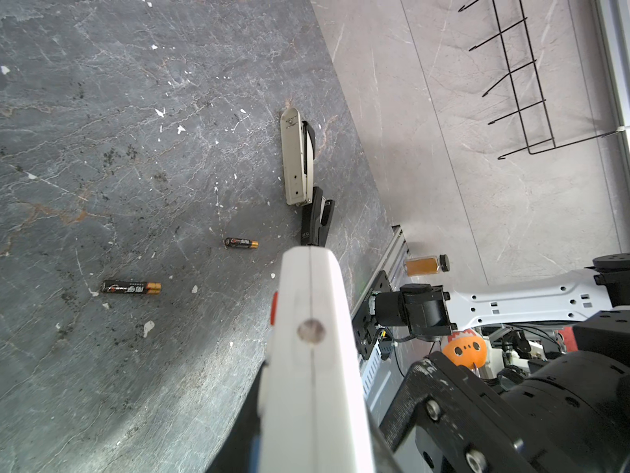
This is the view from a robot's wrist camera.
What's the distance to the spot at [492, 107] from the camera position? Somewhere near 59.1 centimeters.
Say how far the spot at [48, 444] is from the spot at [44, 270]. I'd say 11.0 centimeters.
Distance between the spot at [444, 296] and the spot at [492, 107] please That's roughly 42.5 centimeters.
What's the z-distance of the spot at [565, 392] from the camera? Estimated at 15.3 centimeters.
